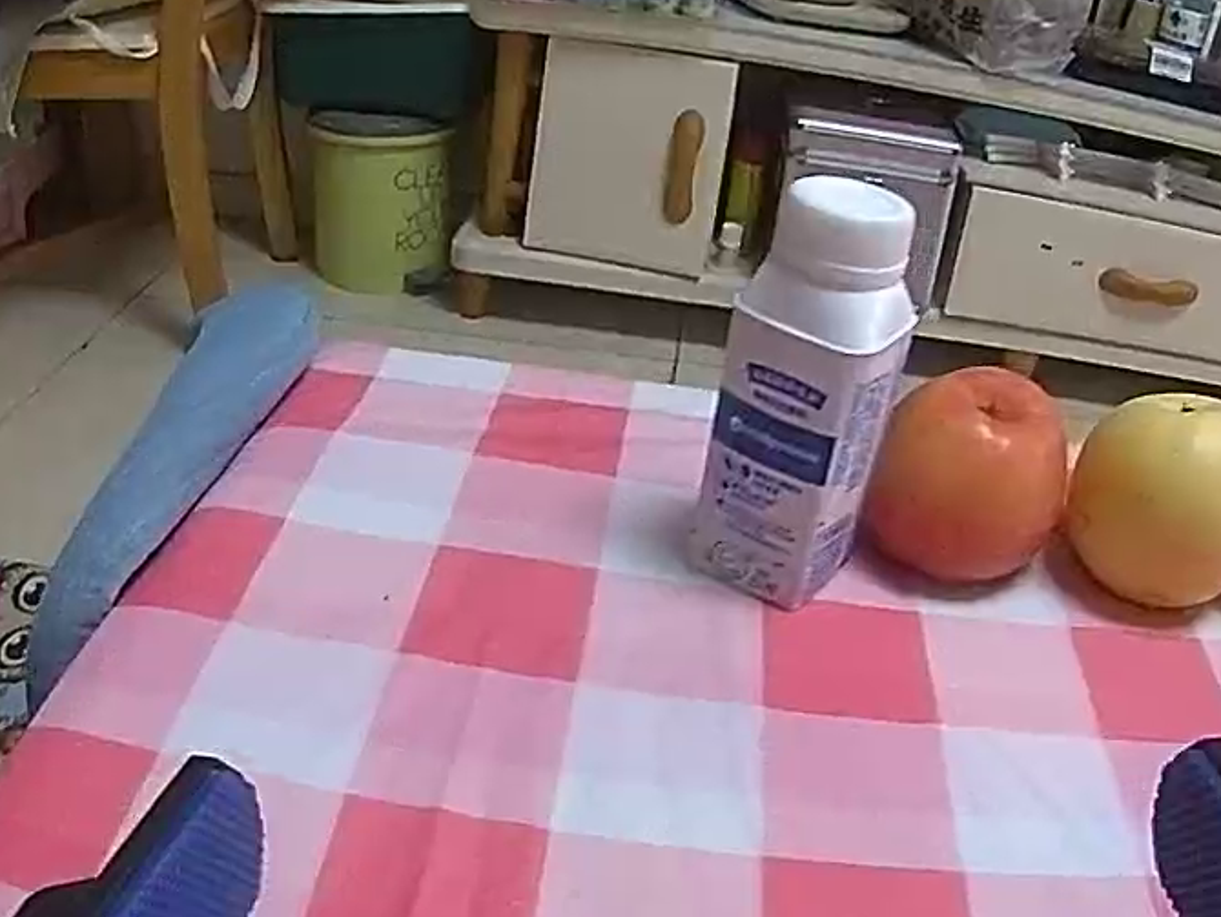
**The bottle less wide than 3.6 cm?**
Nope.

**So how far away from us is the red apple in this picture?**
36.9 cm.

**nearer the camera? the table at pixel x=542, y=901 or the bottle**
The table.

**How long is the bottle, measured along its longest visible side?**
14.0 cm.

